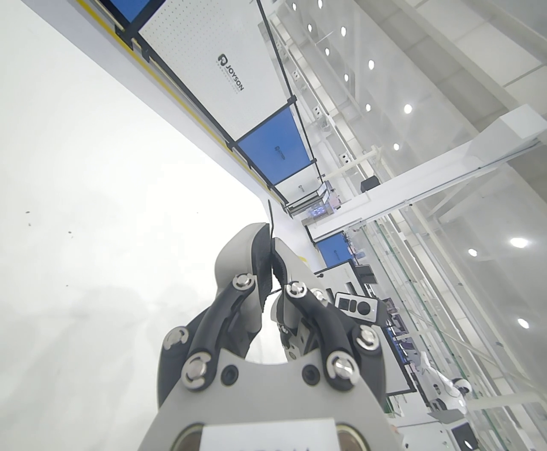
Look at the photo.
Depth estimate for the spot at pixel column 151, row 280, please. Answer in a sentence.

Seen from the camera, the spot at pixel column 151, row 280 lies at a depth of 0.23 m.

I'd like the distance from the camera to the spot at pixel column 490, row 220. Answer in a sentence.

The spot at pixel column 490, row 220 has a depth from the camera of 3.36 m.

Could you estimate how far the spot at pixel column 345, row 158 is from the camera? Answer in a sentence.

The camera sees the spot at pixel column 345, row 158 at a depth of 5.10 m.

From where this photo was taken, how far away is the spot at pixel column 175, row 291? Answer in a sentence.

In this image, the depth of the spot at pixel column 175, row 291 is roughly 0.25 m.

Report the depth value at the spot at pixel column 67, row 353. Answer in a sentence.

The spot at pixel column 67, row 353 has a depth from the camera of 0.14 m.

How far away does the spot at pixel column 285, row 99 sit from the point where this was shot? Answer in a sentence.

Along the camera's viewing axis, the spot at pixel column 285, row 99 is 2.17 m out.

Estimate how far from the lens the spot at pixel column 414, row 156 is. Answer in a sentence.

From where the picture was taken, the spot at pixel column 414, row 156 is about 4.17 m away.

